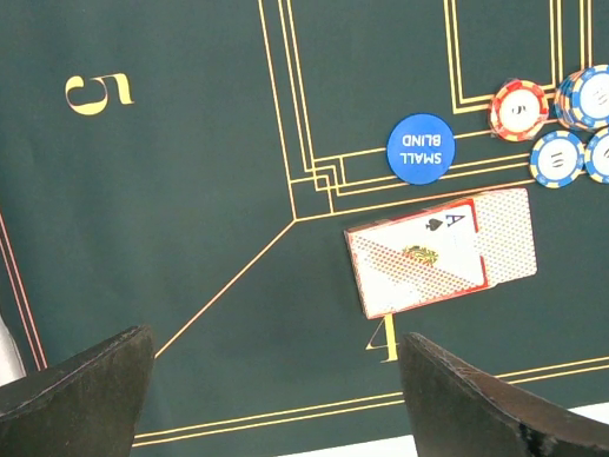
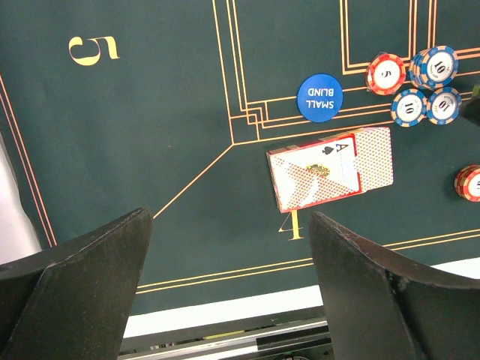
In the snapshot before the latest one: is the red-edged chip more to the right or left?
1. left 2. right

2.

